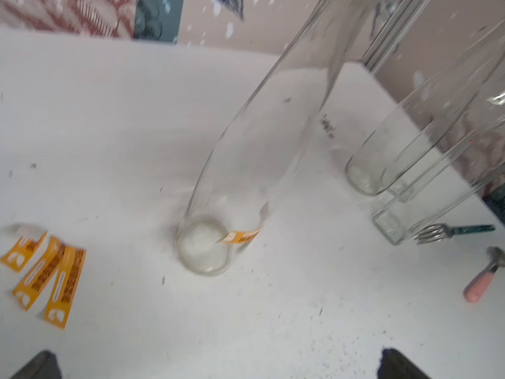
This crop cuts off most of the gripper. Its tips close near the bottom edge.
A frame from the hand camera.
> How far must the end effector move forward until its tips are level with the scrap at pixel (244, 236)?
0.178 metres
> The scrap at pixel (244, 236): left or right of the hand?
right
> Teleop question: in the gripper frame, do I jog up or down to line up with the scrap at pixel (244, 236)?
down
